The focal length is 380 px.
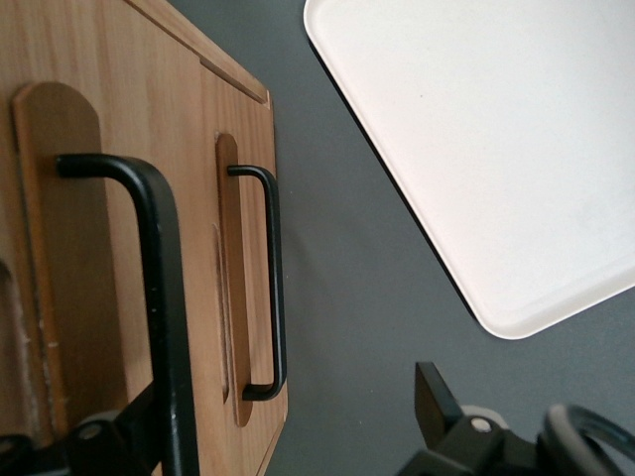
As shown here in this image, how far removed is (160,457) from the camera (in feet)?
0.38

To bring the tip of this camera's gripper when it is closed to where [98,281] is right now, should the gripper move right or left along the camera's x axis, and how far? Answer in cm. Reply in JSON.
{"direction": "left", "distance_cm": 6.7}

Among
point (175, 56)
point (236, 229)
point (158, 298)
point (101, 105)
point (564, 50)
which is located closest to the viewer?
point (158, 298)

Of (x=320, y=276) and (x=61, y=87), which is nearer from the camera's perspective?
(x=61, y=87)

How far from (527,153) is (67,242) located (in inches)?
14.11

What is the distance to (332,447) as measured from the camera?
420mm

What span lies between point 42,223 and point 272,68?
30.6cm

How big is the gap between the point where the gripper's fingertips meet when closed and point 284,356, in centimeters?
11.7

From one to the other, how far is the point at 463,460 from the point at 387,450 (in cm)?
37.6

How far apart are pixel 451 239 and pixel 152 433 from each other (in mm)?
313

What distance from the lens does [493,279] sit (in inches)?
14.37

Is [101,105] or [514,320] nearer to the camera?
[101,105]

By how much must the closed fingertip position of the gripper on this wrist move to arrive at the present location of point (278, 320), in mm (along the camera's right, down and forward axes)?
(-21, 3, 106)

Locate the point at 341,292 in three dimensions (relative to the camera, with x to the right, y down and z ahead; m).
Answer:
(0.020, 0.055, 0.391)

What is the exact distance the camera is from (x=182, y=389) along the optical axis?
12.3cm

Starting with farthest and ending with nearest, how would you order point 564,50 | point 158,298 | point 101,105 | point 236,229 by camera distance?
point 564,50
point 236,229
point 101,105
point 158,298

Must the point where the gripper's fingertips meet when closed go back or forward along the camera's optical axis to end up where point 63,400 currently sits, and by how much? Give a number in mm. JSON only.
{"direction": "back", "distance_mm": 41}

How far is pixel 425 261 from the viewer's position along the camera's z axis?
0.37 meters

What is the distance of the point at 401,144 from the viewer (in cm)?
36.0

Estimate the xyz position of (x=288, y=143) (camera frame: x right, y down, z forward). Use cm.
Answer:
(-3.4, -9.4, 37.8)

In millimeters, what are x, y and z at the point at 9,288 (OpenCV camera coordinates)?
(-86, 14, 104)

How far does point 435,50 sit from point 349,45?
0.08 meters

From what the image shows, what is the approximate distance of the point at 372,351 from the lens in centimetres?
39.6

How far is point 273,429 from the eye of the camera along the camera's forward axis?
1.175 feet

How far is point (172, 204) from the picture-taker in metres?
0.12

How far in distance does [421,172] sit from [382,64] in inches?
4.15
